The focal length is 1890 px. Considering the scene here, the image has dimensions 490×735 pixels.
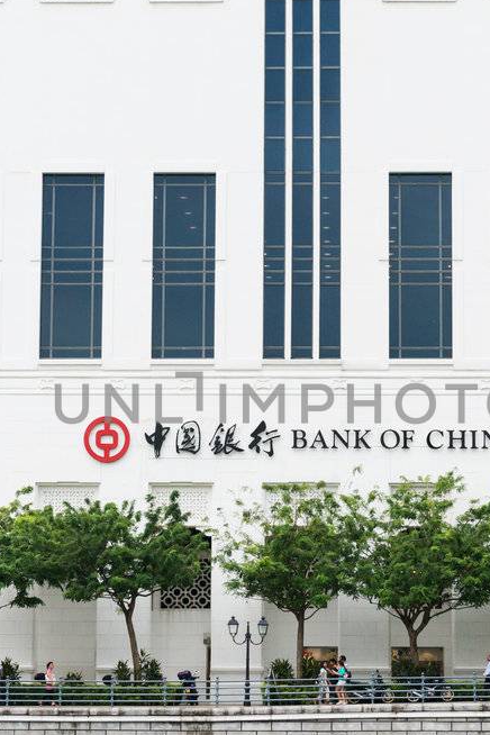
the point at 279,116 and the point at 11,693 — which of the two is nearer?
the point at 11,693

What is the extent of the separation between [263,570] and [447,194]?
47.1 ft

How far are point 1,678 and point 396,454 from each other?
13.8 meters

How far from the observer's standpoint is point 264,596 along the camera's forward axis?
54600 millimetres

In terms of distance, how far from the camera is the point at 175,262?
59.4 metres

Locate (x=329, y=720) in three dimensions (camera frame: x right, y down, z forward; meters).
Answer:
(2.07, 8.62, 45.92)

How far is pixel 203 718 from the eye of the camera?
46.0 meters

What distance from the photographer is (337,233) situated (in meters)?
59.5

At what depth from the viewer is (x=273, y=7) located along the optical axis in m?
61.1

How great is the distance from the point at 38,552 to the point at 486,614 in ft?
46.4

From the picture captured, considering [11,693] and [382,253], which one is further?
[382,253]

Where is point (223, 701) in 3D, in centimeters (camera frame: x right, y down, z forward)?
(-62, 955, 5394)

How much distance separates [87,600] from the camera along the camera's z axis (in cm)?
5430

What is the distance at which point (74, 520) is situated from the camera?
52.8 metres

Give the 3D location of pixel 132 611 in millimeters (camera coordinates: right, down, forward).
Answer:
(-3293, 7136, 55223)

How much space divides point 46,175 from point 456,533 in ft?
59.4

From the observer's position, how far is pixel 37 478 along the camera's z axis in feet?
192

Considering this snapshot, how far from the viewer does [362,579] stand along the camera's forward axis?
52.7m

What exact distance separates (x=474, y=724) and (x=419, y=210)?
1957 centimetres

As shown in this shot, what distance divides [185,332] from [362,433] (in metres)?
6.34
